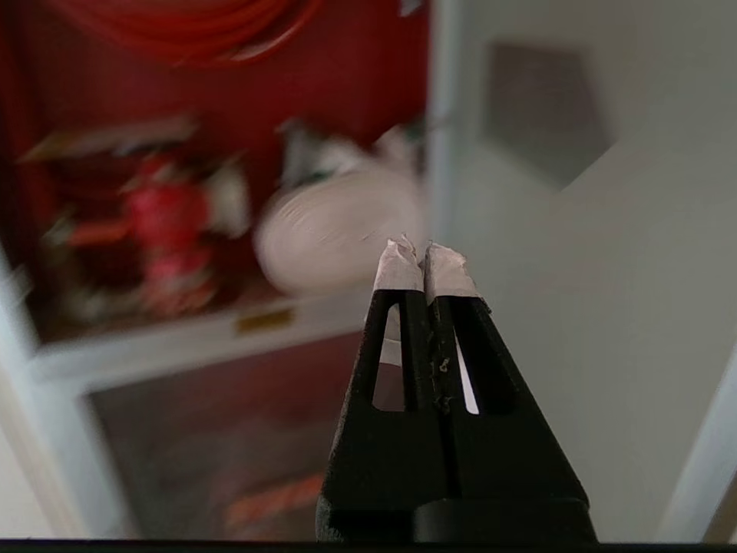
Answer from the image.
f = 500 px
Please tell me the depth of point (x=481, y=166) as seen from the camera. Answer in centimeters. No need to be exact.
69
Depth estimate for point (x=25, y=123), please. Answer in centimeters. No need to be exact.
65
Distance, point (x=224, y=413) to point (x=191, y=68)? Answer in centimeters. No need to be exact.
54
